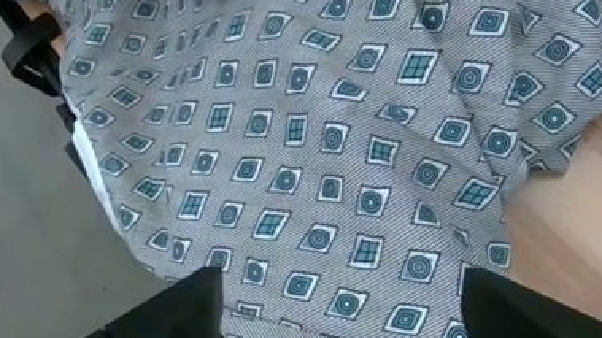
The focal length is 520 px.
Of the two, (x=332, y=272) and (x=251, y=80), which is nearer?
(x=332, y=272)

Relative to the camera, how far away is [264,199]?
29.3 cm

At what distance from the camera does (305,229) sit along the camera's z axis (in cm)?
28.0

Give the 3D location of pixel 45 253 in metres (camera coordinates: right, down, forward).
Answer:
(-0.728, 0.240, 1.442)

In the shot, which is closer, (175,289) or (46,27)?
(175,289)

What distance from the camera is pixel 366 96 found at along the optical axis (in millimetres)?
273

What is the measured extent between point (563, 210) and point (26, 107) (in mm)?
1634

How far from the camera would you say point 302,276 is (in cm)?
27.2

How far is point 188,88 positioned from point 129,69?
0.083 metres

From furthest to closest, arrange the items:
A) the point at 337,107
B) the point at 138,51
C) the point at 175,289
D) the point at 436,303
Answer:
1. the point at 138,51
2. the point at 337,107
3. the point at 436,303
4. the point at 175,289

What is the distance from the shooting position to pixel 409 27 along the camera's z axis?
27.6 cm

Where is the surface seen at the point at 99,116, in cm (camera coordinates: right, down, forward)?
(-14.2, -3.7, 36.3)

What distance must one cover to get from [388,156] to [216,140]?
0.343 ft

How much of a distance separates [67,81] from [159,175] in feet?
0.444

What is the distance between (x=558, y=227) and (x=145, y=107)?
27.9 centimetres

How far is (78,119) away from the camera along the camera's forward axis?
0.373m

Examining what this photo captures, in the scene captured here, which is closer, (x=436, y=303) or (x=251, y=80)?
(x=436, y=303)

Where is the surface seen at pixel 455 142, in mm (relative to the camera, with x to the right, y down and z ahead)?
(77, -13, 261)

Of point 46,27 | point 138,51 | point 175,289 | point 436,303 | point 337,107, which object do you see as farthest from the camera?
point 46,27

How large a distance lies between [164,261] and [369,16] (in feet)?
0.606

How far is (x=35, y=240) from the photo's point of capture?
1.461 m

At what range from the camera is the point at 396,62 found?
27.3cm

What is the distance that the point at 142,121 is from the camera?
0.343 m
